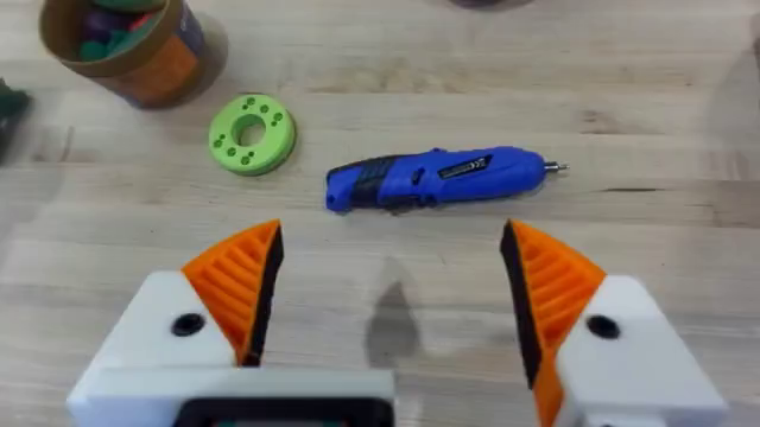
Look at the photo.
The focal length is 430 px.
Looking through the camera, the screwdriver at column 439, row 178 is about thirty-nine centimetres away.
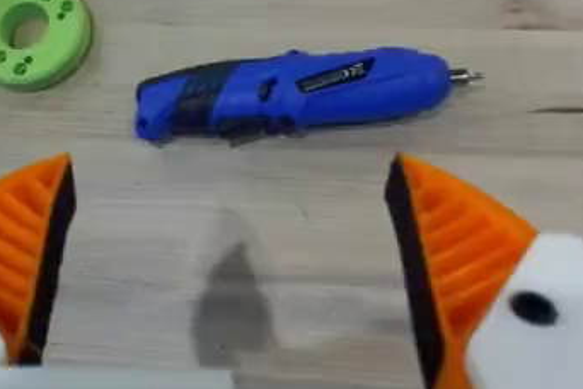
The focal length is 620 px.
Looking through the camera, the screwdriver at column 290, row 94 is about thirty-nine centimetres away.
